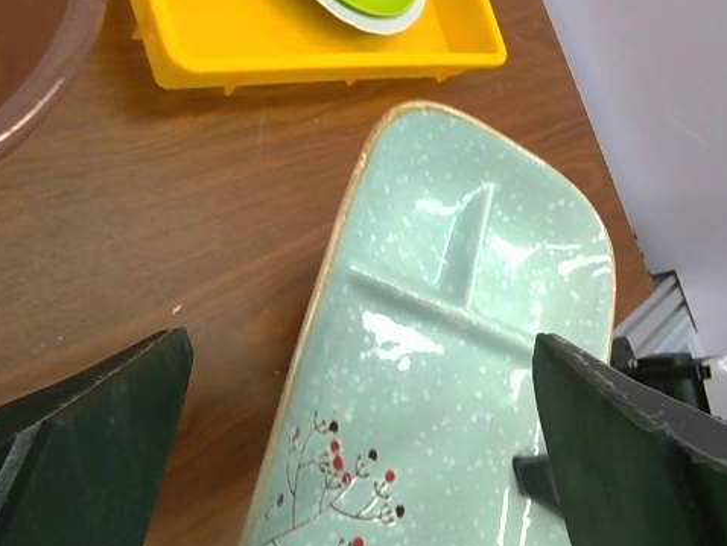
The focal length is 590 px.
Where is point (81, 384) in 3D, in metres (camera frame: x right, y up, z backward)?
(-0.049, -0.019, -0.107)

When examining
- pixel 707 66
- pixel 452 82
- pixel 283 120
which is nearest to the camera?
pixel 283 120

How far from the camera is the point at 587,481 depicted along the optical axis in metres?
0.106

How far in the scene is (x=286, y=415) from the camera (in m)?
0.185

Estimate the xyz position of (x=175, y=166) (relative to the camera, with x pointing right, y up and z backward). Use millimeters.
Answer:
(-136, 77, -432)

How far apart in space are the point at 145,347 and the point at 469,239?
13.8 centimetres

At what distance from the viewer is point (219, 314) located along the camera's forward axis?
432 mm

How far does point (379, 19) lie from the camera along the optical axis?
532mm

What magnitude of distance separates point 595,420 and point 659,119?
826mm

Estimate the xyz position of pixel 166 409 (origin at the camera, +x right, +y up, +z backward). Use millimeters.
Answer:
(-43, -30, -134)

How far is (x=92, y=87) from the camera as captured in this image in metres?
0.405

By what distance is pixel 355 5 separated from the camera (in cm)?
51.2

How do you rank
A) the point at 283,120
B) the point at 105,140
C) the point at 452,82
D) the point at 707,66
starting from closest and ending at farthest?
the point at 105,140 < the point at 283,120 < the point at 452,82 < the point at 707,66

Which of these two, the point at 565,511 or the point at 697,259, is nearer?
the point at 565,511

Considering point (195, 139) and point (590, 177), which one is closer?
point (195, 139)

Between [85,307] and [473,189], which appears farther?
[85,307]

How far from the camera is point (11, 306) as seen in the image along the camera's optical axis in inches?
13.98

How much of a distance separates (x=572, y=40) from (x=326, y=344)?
0.817 m

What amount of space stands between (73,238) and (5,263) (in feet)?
0.134

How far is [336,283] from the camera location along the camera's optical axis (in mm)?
192

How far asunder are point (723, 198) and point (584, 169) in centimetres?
19.5

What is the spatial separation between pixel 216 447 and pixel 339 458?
0.242 metres

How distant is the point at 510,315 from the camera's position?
9.42 inches
